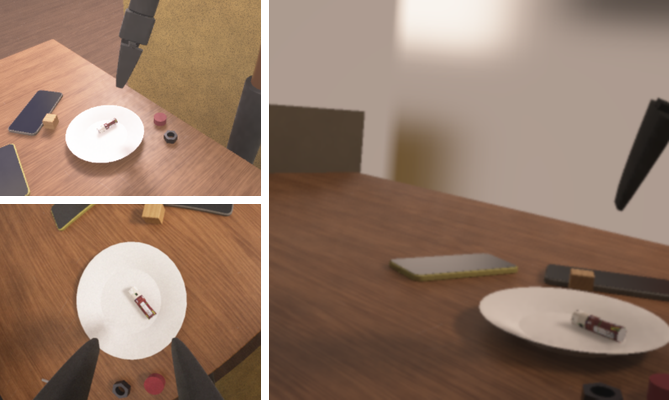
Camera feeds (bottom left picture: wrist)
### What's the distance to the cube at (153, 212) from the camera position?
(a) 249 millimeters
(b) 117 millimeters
a

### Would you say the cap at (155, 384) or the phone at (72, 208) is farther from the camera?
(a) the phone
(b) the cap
a

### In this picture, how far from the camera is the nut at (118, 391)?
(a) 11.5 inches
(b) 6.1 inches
a

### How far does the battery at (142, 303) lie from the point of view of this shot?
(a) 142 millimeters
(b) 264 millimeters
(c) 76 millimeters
b

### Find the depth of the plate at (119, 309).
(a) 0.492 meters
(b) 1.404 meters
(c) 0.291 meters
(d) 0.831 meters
c

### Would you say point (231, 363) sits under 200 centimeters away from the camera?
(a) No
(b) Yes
b

